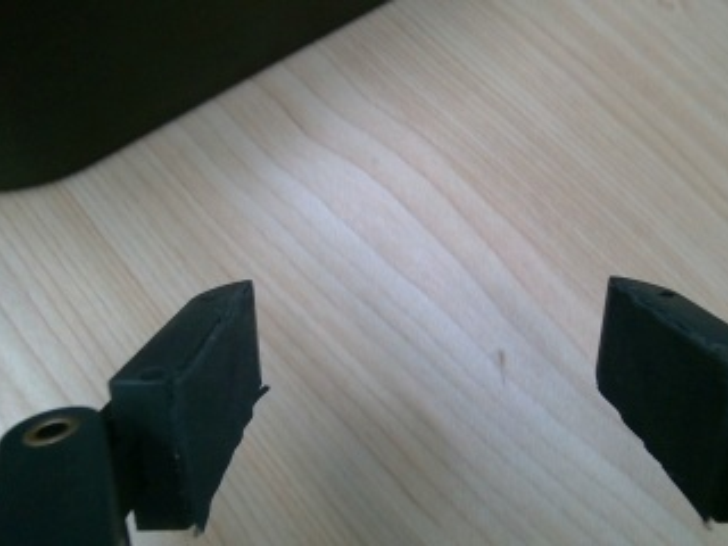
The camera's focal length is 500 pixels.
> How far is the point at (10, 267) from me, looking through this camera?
~14 centimetres.
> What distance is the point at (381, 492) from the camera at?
~13 centimetres.
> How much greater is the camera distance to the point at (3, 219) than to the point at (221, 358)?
~6 centimetres.
